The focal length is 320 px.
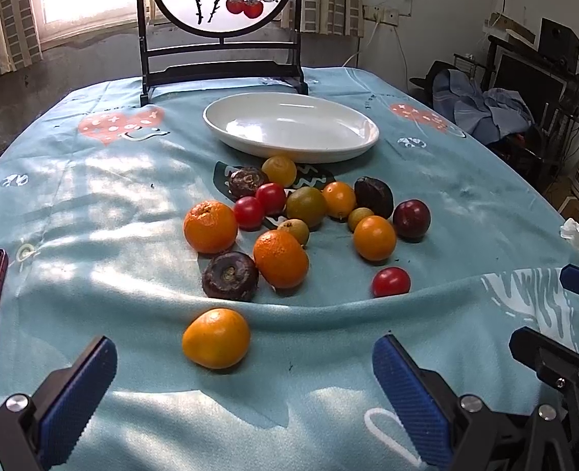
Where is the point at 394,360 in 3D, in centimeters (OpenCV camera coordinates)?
(3.7, 4.2, 9.8)

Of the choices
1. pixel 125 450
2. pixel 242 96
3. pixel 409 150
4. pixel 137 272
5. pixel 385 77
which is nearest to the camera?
pixel 125 450

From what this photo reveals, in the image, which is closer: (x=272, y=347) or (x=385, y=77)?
(x=272, y=347)

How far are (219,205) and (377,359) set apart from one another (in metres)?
0.189

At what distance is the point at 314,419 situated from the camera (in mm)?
152

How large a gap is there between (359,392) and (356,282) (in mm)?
101

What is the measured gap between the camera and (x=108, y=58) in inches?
38.17

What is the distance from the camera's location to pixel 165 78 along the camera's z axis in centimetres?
59.3

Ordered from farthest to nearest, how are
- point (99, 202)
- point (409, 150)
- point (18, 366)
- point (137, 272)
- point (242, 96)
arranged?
point (242, 96), point (409, 150), point (99, 202), point (137, 272), point (18, 366)

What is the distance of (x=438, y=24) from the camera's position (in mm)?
1220

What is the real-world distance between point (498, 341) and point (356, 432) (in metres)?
0.143

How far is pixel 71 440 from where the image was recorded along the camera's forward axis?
0.058 metres

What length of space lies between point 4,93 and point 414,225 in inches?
62.16

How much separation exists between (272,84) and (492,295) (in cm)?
67.4

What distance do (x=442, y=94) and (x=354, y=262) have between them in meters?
1.254

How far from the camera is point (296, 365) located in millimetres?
193

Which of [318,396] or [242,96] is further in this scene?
[242,96]

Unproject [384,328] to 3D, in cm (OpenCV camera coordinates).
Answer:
(7.2, 6.7, 21.8)

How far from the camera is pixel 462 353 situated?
195 millimetres

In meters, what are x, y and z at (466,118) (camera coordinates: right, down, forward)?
(0.720, -0.461, 1.046)

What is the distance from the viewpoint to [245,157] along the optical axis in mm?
393

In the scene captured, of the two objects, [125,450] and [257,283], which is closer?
[125,450]

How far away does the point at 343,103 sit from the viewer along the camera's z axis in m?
0.603
